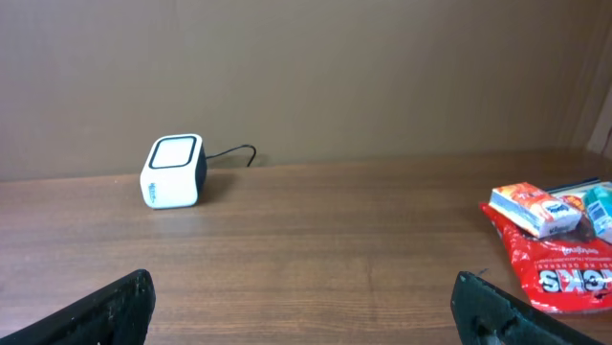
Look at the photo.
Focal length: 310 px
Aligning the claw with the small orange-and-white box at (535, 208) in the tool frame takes 26.1 cm right and 11.1 cm down.
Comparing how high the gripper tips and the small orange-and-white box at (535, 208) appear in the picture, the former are lower.
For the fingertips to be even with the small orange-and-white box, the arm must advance 22.8 cm.
